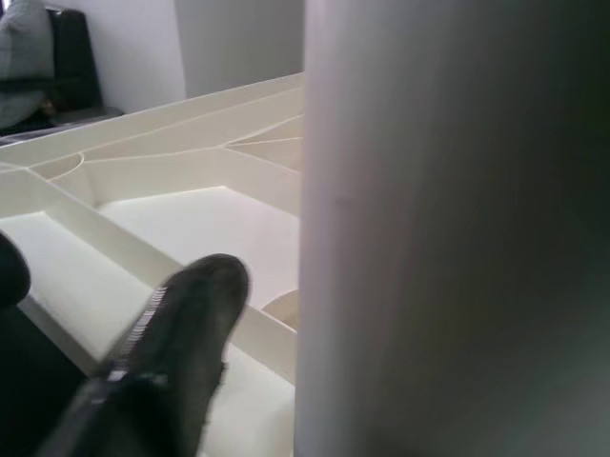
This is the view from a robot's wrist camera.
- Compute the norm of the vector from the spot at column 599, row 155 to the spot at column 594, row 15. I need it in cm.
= 1.4
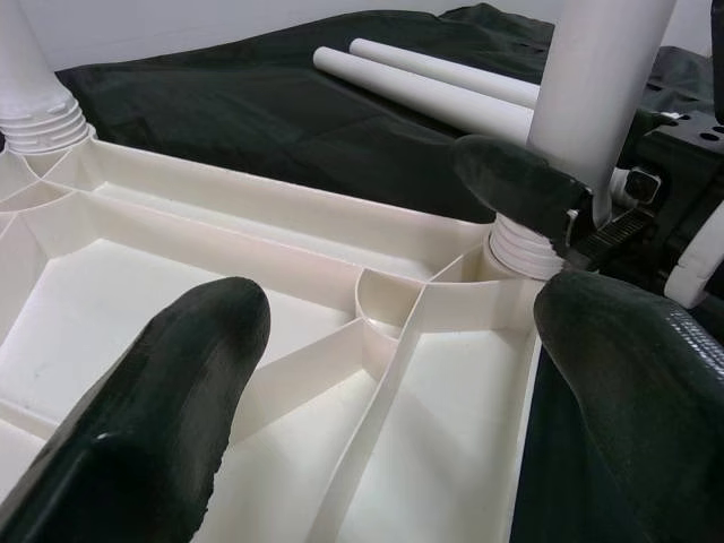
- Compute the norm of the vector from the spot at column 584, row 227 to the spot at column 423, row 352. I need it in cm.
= 9.5
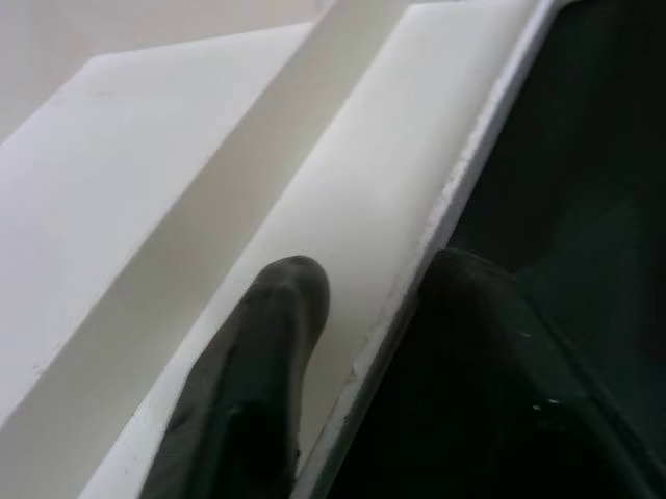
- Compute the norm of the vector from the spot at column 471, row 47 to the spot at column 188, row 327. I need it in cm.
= 13.8
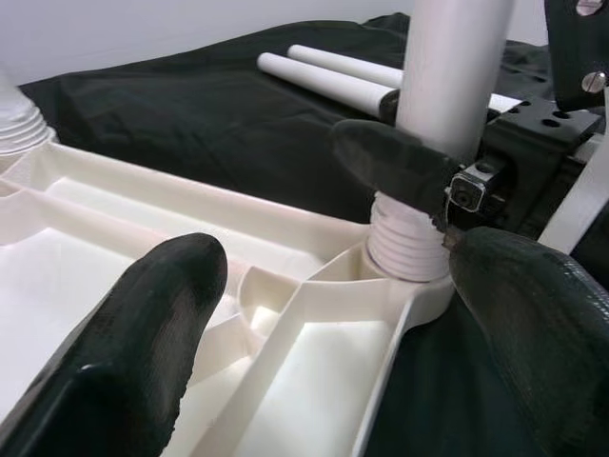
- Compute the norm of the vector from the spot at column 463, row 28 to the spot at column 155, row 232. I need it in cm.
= 21.5
